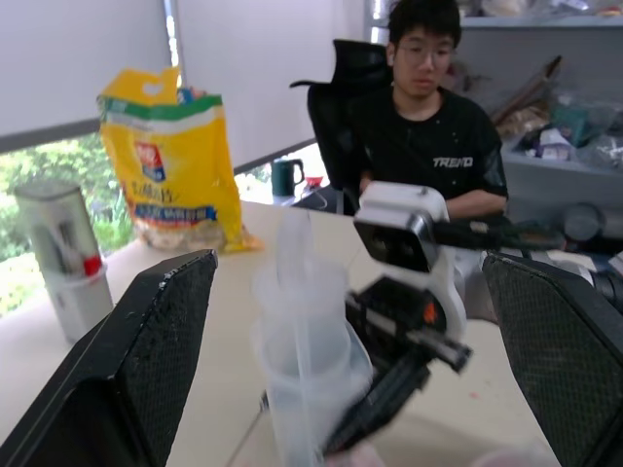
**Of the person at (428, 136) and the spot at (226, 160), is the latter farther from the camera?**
No

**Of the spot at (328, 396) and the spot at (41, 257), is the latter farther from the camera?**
Yes

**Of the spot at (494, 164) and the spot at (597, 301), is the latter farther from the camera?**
No

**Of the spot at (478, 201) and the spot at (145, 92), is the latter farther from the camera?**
No

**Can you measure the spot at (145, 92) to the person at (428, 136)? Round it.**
Roughly 72 cm in a straight line.

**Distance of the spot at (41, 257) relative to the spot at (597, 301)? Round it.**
Looks like 48 cm.

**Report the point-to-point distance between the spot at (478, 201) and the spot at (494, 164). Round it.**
About 11 cm.

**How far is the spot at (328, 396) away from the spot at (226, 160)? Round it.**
Around 48 cm.

